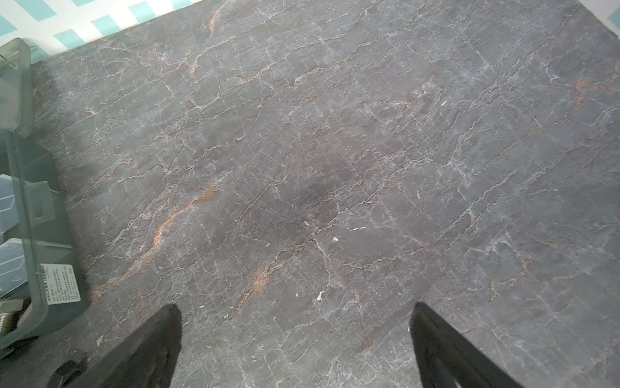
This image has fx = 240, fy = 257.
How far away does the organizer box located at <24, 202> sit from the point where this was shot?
19.8 cm.
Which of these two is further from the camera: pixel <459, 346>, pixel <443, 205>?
The farther one is pixel <443, 205>.
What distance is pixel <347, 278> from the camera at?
Roughly 21.1 cm.
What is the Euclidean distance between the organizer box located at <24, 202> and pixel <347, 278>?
Straight line: 29.5 cm.
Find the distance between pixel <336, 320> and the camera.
The depth is 20.3 cm.
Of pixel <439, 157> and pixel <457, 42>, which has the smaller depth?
The nearer one is pixel <439, 157>.
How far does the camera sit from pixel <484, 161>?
Maybe 23.4 cm.
